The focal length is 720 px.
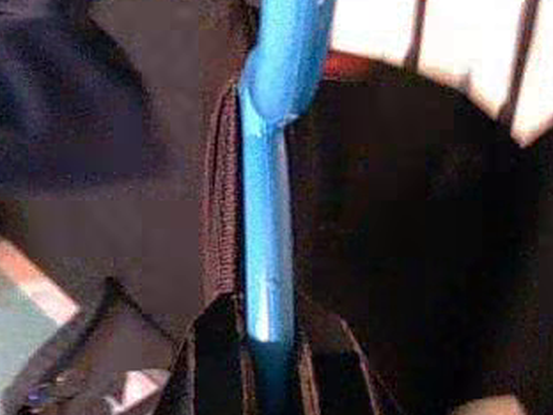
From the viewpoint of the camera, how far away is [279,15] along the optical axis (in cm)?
7.4

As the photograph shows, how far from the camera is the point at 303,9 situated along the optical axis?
0.241 ft

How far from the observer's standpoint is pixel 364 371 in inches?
3.22

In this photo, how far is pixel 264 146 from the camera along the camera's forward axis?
0.279 ft

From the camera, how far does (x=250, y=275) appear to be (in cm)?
8.6

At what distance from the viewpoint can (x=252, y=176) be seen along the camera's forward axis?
0.086 metres

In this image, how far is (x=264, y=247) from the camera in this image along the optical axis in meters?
0.086
